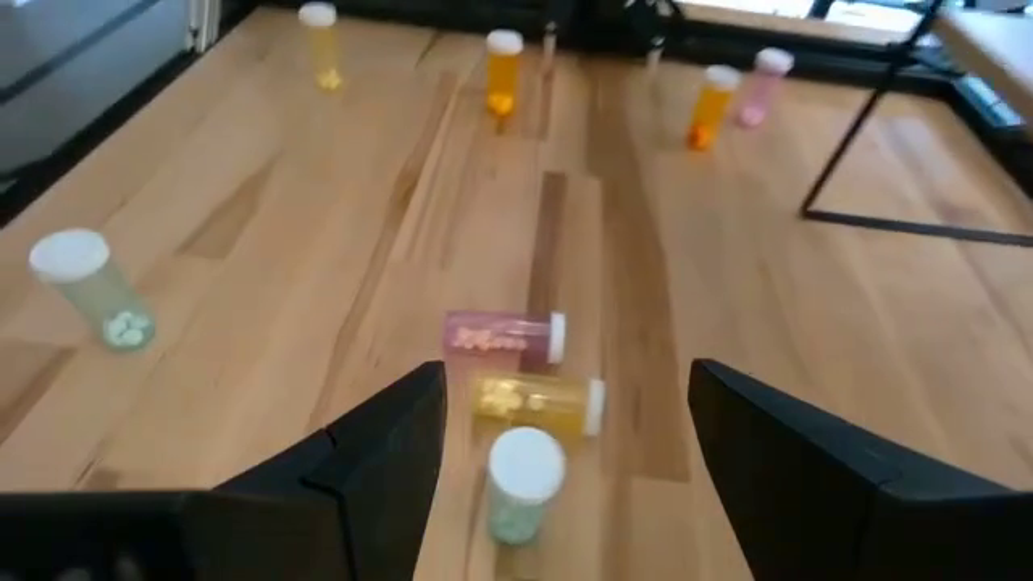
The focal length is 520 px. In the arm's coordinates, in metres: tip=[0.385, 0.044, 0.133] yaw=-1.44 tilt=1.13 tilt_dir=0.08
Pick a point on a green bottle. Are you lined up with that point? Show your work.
Green bottle: pixel (520, 481)
Spot straight below the gripper: (519, 578)
Error right in the picture ≈ -0.004 m
Error up in the picture ≈ 0.014 m
Picture right, in the arm's axes = (cos(yaw), sin(yaw)) = (cos(-1.44), sin(-1.44)) = (0.130, -0.991)
Picture up, in the arm's axes = (-sin(yaw), cos(yaw)) = (0.991, 0.130)
Move = error right × picture right + error up × picture up = -0.004 × (0.130, -0.991) + 0.014 × (0.991, 0.130) = (0.013, 0.006) m
New position = tip + move = (0.385, 0.044) + (0.013, 0.006) = (0.398, 0.050) m
Length of the move = √(0.013² + 0.006²) = 0.014 m
Lined up (within 0.02 m)? 0.014 < 0.02, so yes
